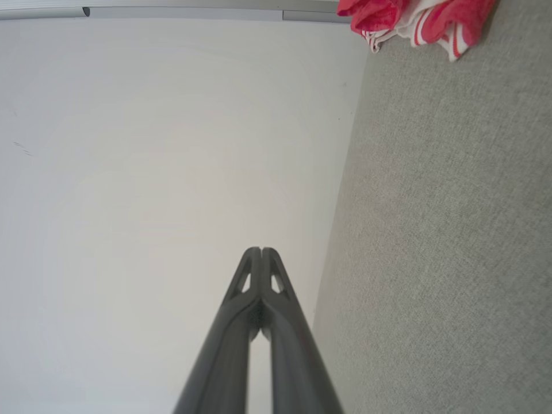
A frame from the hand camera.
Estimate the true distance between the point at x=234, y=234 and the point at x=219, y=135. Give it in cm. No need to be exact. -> 24 cm
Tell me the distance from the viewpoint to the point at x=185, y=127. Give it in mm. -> 599 mm
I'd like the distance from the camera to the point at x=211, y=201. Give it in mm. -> 670 mm
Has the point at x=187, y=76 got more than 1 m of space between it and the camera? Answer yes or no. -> no
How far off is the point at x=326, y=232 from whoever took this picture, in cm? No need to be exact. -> 74 cm
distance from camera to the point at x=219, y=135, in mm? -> 612 mm
